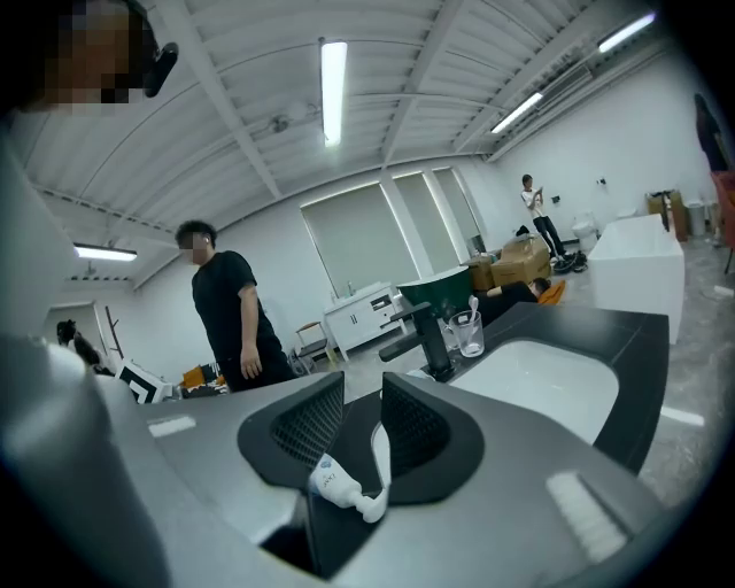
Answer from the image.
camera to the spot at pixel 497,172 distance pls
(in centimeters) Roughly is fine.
311 cm, roughly.
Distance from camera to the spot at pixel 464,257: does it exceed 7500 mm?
No.
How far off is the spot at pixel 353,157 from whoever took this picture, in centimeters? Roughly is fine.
Estimated at 242 cm.
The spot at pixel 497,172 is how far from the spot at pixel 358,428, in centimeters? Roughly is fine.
Around 529 cm, point to point.
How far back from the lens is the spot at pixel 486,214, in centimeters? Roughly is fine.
Estimated at 306 cm.
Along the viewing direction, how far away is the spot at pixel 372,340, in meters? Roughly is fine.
Estimated at 2.61 m.
